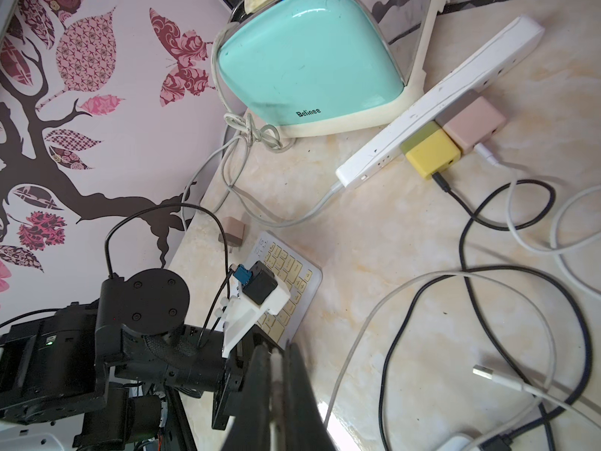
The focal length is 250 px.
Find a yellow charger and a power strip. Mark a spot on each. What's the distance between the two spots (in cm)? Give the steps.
Yellow charger: pixel (431, 155), depth: about 27.2 cm
Power strip: pixel (439, 93), depth: about 27.2 cm
Difference across the image: about 6.3 cm
Depth difference = 27.2 - 27.2 = 0.0 cm
Total distance = sqrt(difference across the image^2 + depth difference^2) = sqrt(6.3^2 + 0.0^2) = 6.3 cm
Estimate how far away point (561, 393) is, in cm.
18.3
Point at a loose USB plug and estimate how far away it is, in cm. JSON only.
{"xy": [482, 371], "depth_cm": 21.2}
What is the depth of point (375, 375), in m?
0.265
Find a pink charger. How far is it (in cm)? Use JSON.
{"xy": [473, 121], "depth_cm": 25.4}
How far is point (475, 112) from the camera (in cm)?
25.4
